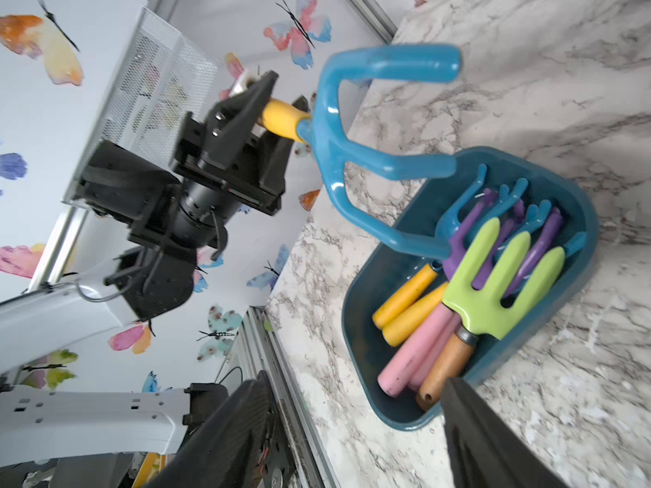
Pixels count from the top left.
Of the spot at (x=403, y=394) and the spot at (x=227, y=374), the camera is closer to the spot at (x=403, y=394).
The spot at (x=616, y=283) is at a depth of 8 inches.
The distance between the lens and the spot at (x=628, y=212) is 8 inches.
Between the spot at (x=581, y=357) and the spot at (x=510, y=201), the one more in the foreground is the spot at (x=581, y=357).
